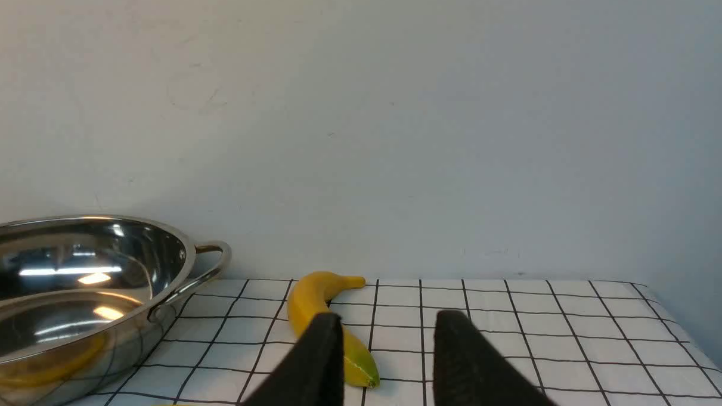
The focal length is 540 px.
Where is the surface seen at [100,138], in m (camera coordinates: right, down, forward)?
(-0.260, -0.065, 0.549)

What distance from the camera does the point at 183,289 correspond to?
445 millimetres

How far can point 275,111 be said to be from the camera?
0.52m

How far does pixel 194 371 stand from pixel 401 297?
0.21 m

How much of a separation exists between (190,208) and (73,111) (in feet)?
0.47

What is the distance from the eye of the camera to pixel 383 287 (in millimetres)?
576

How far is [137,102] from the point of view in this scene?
0.53 metres

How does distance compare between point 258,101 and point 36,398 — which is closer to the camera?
point 36,398

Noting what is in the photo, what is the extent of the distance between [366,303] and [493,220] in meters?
0.15

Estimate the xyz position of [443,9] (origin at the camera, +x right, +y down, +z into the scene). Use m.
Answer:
(0.069, -0.162, 0.453)

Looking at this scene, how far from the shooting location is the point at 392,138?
1.687ft

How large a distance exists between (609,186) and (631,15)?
158 mm

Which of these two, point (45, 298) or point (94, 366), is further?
point (45, 298)

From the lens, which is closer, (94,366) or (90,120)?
(94,366)

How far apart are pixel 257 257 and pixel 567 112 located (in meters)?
0.35

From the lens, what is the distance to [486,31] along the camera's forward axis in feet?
1.51

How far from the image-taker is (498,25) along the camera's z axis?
0.46 m

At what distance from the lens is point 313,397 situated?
81 millimetres

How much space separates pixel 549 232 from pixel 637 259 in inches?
3.86

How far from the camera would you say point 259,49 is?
489 millimetres

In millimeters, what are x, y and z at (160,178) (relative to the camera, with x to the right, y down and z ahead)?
(-206, -25, 564)
